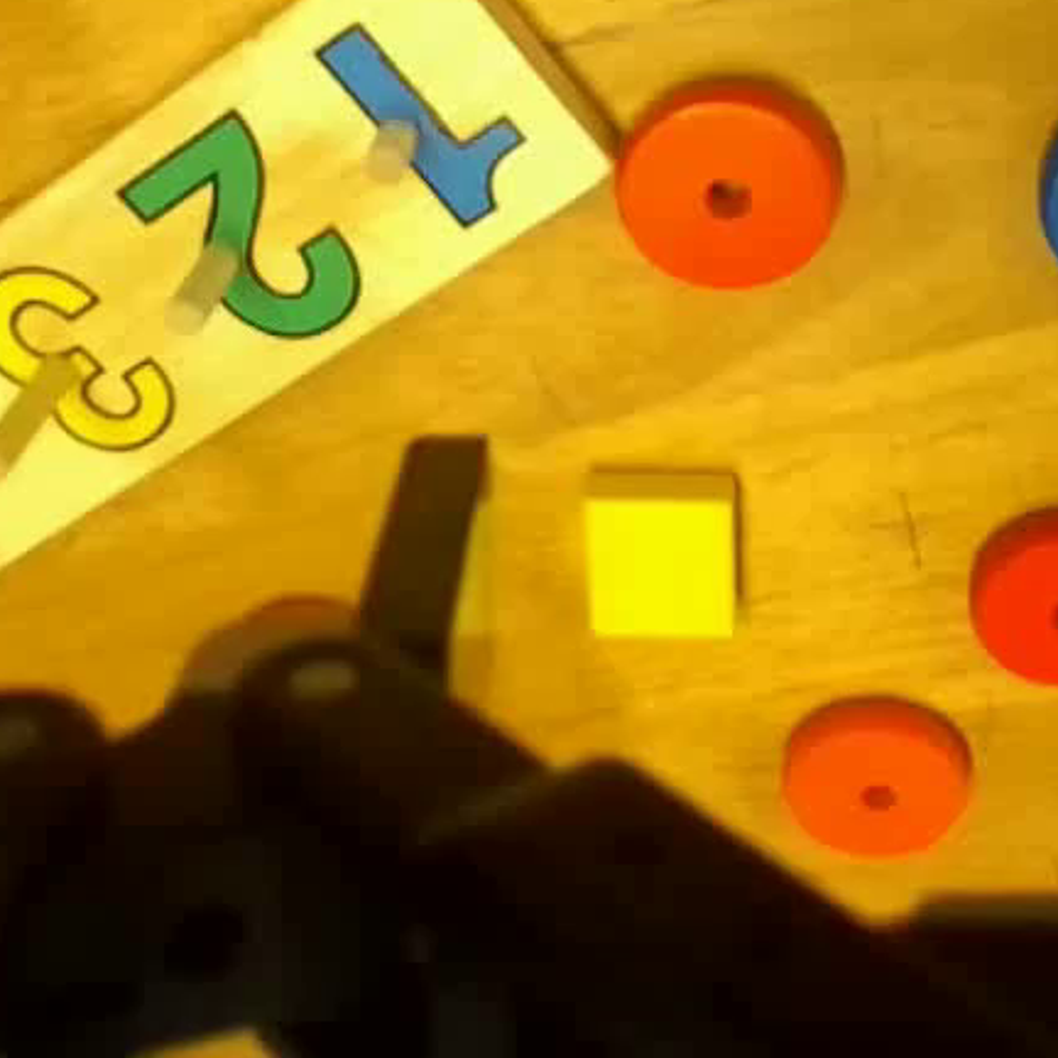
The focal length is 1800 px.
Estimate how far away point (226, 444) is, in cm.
34.8
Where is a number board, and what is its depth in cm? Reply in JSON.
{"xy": [236, 175], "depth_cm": 30.5}
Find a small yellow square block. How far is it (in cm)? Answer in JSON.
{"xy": [662, 530], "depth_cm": 33.4}
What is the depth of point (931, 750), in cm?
35.8
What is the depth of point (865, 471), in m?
0.34
